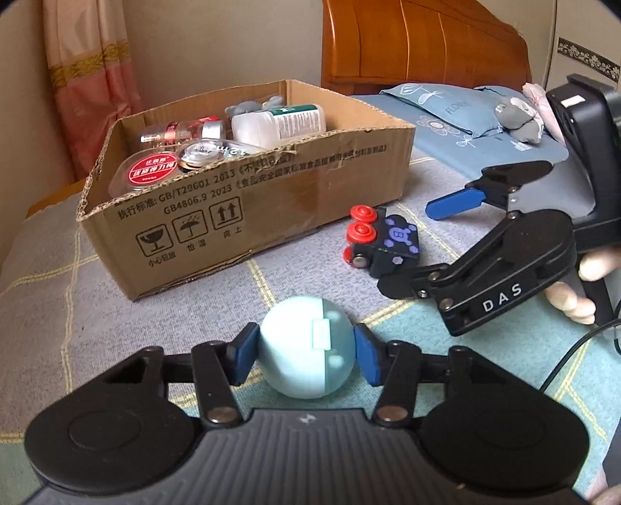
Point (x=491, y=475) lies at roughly 3.5 cm from the camera.
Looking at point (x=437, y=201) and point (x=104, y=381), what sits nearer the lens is point (x=104, y=381).
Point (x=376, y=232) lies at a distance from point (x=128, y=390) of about 17.1 cm.
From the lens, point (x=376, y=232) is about 19.3 cm away.
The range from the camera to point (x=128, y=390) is 6.1 cm.
